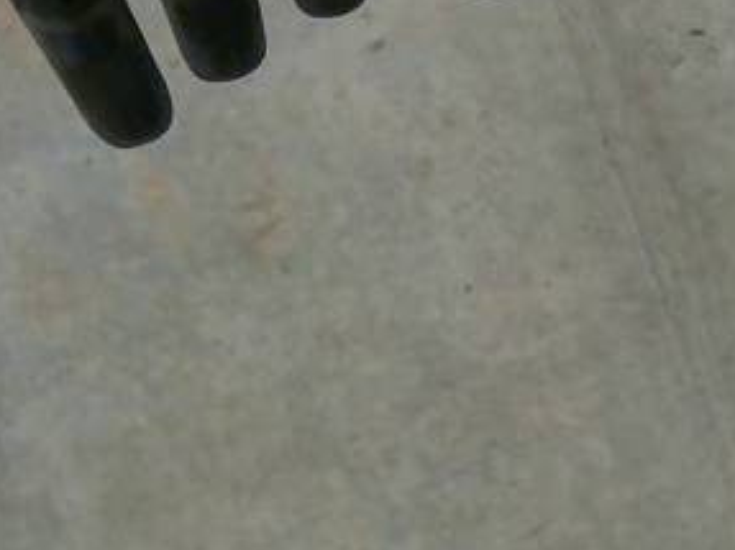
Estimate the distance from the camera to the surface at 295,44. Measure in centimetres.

68.8 cm

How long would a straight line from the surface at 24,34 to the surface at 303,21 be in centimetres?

17.5 cm

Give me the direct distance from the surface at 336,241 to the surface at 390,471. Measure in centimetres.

16.0 cm

